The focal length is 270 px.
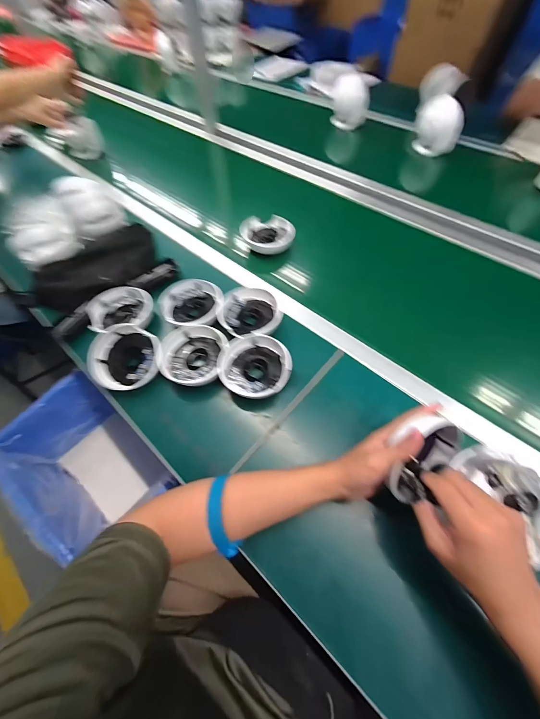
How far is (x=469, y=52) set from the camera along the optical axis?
4.734 ft

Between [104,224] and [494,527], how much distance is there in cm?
87.2

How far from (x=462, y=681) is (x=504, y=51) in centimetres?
275.8

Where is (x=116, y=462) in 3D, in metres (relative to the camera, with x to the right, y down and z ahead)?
(-0.477, 0.322, 0.850)

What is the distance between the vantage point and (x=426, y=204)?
75.7 cm

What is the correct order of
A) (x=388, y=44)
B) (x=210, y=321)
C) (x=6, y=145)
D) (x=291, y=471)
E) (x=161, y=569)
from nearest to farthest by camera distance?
(x=161, y=569)
(x=291, y=471)
(x=210, y=321)
(x=6, y=145)
(x=388, y=44)

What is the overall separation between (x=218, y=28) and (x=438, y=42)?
122.5cm

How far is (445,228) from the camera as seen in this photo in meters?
0.727

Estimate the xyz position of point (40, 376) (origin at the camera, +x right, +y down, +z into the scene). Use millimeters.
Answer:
(-1033, 75, 1231)

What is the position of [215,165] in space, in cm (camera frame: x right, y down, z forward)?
(-21.5, -76.6, 107.8)

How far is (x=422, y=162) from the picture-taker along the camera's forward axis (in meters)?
0.895

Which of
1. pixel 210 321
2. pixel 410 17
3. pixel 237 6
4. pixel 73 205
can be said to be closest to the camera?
pixel 210 321

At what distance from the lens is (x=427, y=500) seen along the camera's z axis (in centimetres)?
29.8

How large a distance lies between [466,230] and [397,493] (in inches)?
28.01

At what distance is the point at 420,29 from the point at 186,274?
2225 mm

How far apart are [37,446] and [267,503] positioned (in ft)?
2.214

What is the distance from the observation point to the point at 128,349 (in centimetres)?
52.3

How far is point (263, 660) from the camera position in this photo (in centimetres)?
36.9

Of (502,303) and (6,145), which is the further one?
(6,145)

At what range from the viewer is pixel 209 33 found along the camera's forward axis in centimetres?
139.5

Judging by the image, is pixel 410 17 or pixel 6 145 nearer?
pixel 6 145

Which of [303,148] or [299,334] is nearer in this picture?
[299,334]

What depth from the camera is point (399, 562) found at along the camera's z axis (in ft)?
1.142
